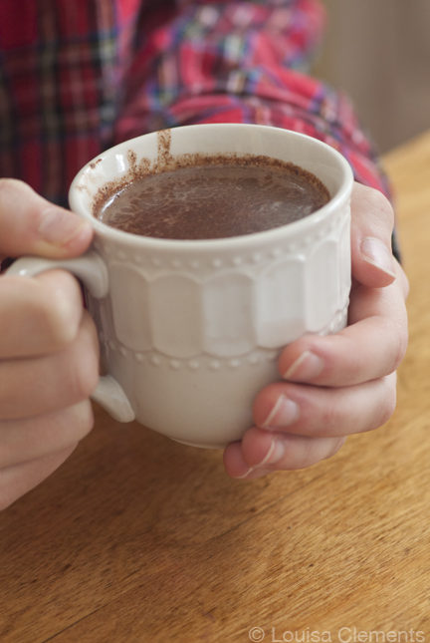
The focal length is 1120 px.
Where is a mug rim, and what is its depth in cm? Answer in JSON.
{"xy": [220, 240], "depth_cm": 35.7}
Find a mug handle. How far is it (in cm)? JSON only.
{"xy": [99, 290], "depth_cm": 38.4}
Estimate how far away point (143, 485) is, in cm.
44.6
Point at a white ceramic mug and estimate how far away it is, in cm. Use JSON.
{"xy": [207, 288], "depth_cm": 36.2}
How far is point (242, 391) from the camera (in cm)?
38.8
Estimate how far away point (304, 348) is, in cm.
38.2
